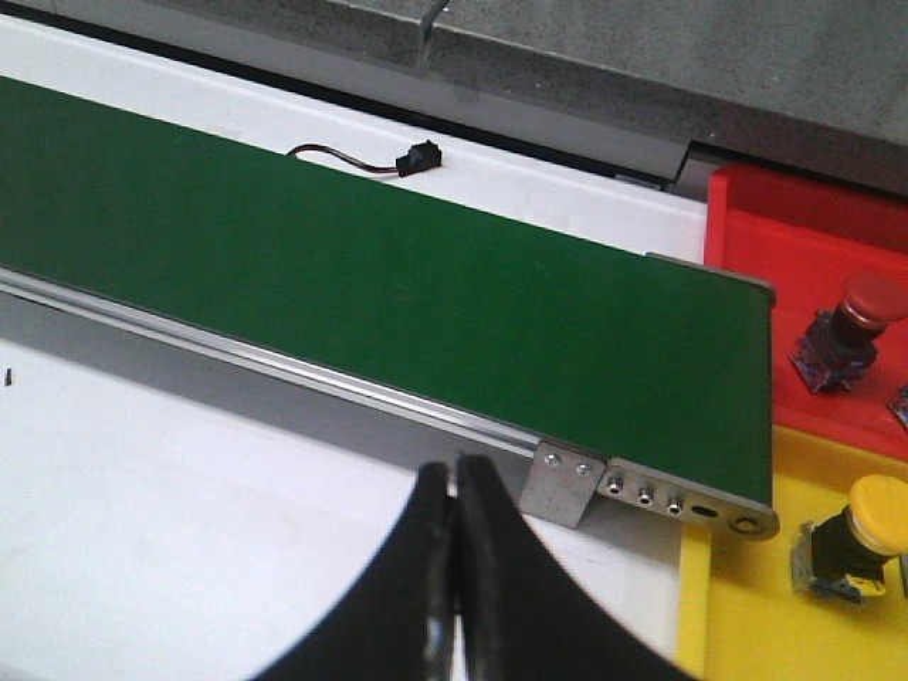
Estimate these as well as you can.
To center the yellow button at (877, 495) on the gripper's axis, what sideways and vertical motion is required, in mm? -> Shift 192mm right and 116mm down.
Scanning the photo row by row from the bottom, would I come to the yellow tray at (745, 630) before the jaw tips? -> Yes.
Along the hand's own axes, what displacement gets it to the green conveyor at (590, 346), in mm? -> Shift 71mm right, 72mm down and 250mm forward.
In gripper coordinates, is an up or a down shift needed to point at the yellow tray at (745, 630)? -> Shift down.
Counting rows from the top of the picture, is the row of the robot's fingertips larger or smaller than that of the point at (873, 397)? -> The row number is larger for the robot's fingertips.
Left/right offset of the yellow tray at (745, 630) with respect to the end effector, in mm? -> My estimate is 143mm right.
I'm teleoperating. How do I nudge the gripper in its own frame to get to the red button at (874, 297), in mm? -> Go 241mm right, 58mm down and 293mm forward.
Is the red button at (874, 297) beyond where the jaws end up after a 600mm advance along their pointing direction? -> no
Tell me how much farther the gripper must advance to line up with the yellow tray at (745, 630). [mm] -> About 179mm along the axis.
